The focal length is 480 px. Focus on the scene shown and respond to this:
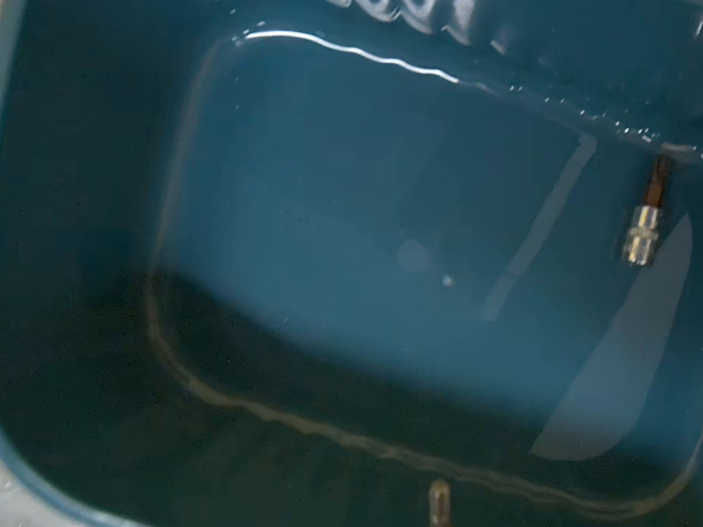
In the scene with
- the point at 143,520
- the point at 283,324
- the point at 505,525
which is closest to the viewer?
the point at 143,520

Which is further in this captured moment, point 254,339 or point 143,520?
point 254,339

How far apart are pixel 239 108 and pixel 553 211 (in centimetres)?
12.4

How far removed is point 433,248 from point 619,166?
0.07 meters

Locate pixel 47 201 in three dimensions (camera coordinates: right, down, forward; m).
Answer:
(-0.087, -0.017, 0.159)

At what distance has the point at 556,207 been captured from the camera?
173 mm

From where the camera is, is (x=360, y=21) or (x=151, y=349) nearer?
(x=360, y=21)

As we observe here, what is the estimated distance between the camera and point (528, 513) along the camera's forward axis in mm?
171

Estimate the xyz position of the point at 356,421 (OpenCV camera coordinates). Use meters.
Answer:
(0.003, 0.060, 0.193)

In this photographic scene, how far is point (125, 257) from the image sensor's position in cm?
19.5

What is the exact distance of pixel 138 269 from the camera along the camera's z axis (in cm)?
19.9

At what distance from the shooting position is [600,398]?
17.0 cm

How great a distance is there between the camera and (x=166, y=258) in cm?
20.1

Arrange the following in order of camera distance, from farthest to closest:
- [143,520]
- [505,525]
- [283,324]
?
[283,324], [505,525], [143,520]

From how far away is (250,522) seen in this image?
0.492 ft

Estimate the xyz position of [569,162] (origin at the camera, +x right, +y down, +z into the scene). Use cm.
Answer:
(8.2, -3.6, 17.2)

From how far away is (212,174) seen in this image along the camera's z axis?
0.20 m

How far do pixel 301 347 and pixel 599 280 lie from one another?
0.12 m

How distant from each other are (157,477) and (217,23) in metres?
0.15

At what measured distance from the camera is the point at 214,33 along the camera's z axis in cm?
19.2

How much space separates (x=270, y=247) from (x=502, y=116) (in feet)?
0.33

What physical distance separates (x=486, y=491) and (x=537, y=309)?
0.229 feet
